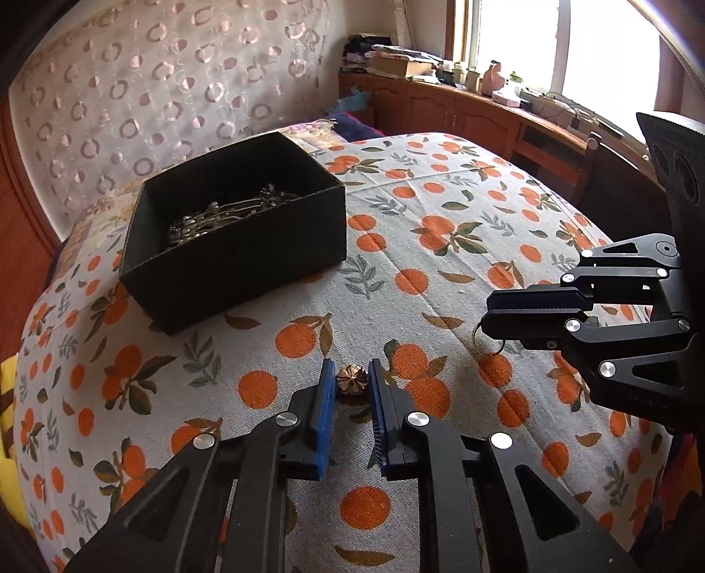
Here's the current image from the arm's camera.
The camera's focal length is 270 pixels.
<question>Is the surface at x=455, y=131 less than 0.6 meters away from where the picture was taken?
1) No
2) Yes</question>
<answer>1</answer>
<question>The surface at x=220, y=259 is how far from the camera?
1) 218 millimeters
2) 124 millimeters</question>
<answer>2</answer>
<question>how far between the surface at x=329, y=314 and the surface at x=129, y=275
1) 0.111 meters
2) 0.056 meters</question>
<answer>1</answer>
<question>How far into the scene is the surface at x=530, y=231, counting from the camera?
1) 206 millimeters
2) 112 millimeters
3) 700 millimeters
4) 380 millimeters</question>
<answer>1</answer>
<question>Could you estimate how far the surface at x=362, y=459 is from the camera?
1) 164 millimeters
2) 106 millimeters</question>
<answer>2</answer>
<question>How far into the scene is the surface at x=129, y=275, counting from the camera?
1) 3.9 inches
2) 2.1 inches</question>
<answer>1</answer>
